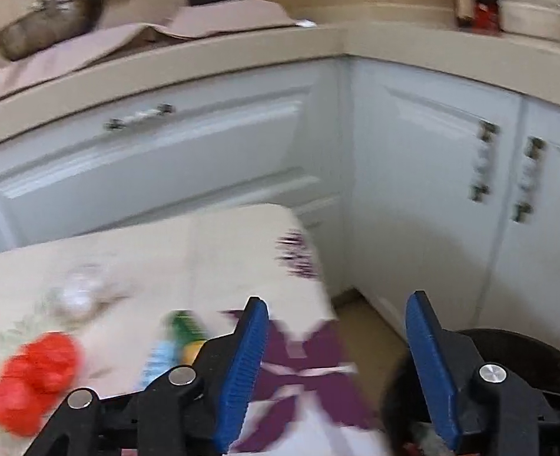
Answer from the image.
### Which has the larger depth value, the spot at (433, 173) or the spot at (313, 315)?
spot at (433, 173)

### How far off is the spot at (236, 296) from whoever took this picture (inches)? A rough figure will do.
11

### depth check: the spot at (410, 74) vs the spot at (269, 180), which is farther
spot at (269, 180)

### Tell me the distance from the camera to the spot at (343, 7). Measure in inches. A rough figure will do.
30

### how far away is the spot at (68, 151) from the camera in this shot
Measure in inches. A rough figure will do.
21

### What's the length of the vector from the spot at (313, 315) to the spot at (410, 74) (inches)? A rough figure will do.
17

